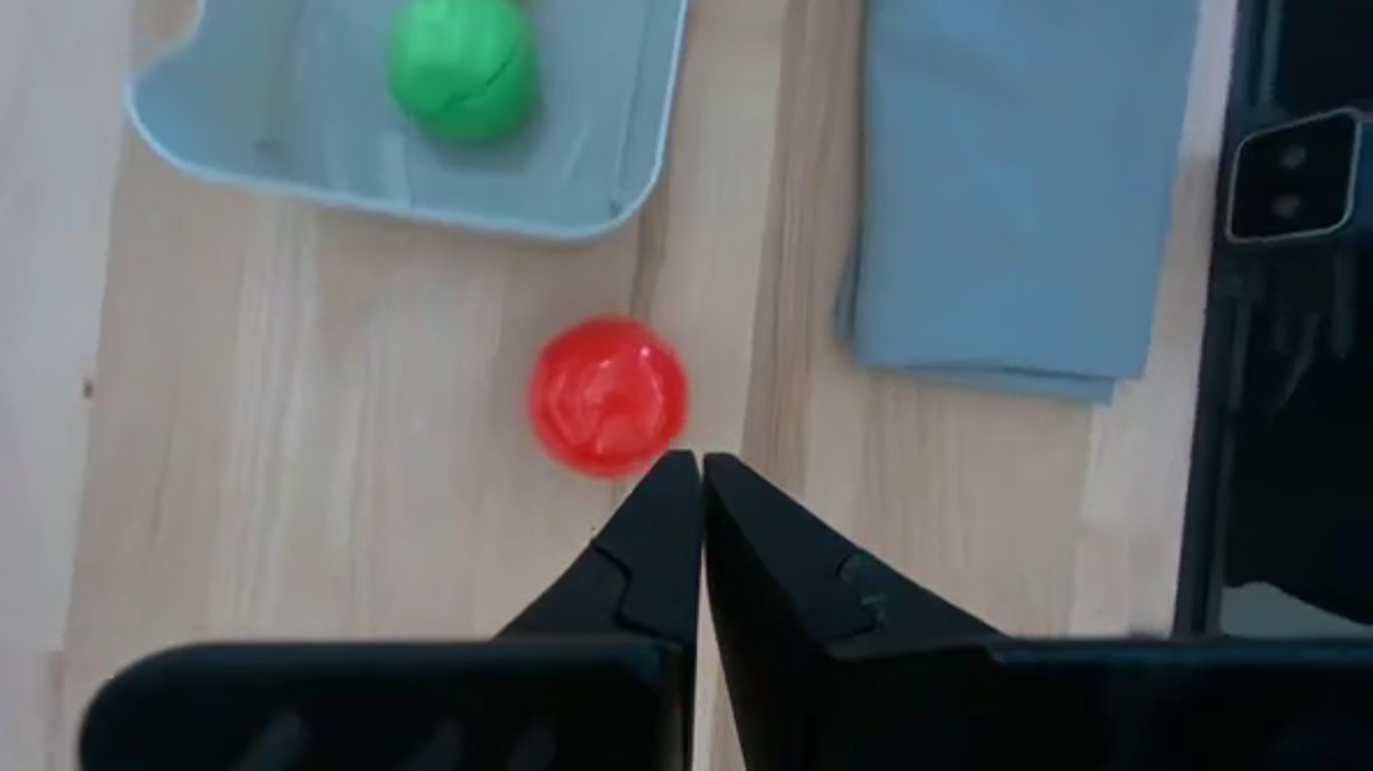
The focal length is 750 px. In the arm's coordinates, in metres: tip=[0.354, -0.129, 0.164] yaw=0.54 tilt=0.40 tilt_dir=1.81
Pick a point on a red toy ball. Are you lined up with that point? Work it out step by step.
Red toy ball: pixel (610, 385)
Going straight down, the gripper lands at: (621, 435)
Gap right in the image: about -0.004 m
Gap up in the image: about 0.015 m
Image right, in the arm's axes = (cos(yaw), sin(yaw)) = (cos(0.54), sin(0.54)) = (0.858, 0.514)
Image up, in the arm's axes = (-sin(yaw), cos(yaw)) = (-0.514, 0.858)
Move = gap right * image right + gap up * image up = -0.004 * (0.858, 0.514) + 0.015 * (-0.514, 0.858) = (-0.011, 0.011) m
New position = tip + move = (0.354, -0.129) + (-0.011, 0.011) = (0.343, -0.118) m
Length of the move = sqrt((-0.011)^2 + 0.011^2) = 0.016 m
Lined up (within 0.02 m)? 0.016 < 0.02, so yes
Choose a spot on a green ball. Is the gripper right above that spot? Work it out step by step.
Green ball: pixel (464, 72)
Going straight down, the gripper lands at: (621, 435)
Gap right in the image: about -0.049 m
Gap up in the image: about 0.111 m
Image right, in the arm's axes = (cos(yaw), sin(yaw)) = (cos(0.54), sin(0.54)) = (0.858, 0.514)
Image up, in the arm's axes = (-sin(yaw), cos(yaw)) = (-0.514, 0.858)
Move = gap right * image right + gap up * image up = -0.049 * (0.858, 0.514) + 0.111 * (-0.514, 0.858) = (-0.099, 0.070) m
New position = tip + move = (0.354, -0.129) + (-0.099, 0.070) = (0.255, -0.059) m
Length of the move = sqrt((-0.099)^2 + 0.070^2) = 0.121 m
Lined up (within 0.02 m)? 0.121 >= 0.02, so no
